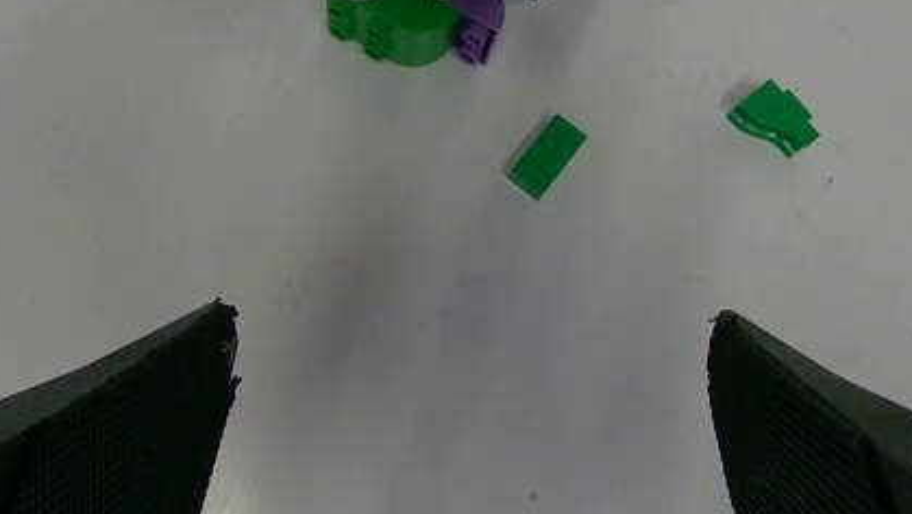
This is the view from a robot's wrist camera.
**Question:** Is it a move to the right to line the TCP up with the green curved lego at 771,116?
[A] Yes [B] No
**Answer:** A

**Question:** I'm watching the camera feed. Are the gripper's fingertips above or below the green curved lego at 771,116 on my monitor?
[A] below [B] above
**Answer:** A

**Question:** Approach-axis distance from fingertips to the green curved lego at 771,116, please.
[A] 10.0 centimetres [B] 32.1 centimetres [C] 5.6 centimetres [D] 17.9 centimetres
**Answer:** D

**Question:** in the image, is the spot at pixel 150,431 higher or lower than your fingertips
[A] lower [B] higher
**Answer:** A

